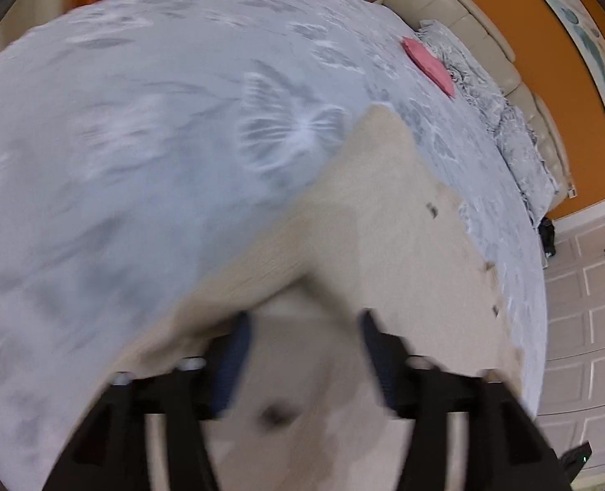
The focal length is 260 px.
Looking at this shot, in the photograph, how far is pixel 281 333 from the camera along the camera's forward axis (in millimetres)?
140

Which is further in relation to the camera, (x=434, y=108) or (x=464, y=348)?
(x=434, y=108)

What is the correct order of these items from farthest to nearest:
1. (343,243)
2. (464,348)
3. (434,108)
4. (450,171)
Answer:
(434,108) > (450,171) > (464,348) > (343,243)

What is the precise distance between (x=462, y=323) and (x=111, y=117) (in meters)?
0.388

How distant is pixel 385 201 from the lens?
228 mm

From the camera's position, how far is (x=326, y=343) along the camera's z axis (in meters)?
0.152

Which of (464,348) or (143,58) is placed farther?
(464,348)

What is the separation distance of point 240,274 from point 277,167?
83mm

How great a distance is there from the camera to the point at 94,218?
10.3cm

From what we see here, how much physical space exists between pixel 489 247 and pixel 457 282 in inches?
8.14

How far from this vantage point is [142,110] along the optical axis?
13.1 centimetres

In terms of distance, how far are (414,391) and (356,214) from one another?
15.2 cm

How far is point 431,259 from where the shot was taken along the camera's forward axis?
244 mm

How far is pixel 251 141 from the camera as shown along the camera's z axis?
170 millimetres

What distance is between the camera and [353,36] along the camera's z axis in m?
0.364

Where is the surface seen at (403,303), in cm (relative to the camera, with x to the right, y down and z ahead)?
(8.5, 4.9, 19.9)

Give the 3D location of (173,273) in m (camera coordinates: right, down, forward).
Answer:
(-0.068, 0.015, 0.121)

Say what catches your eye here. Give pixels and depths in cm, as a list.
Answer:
- pale blue patterned bedspread (141,145): 12.6 cm
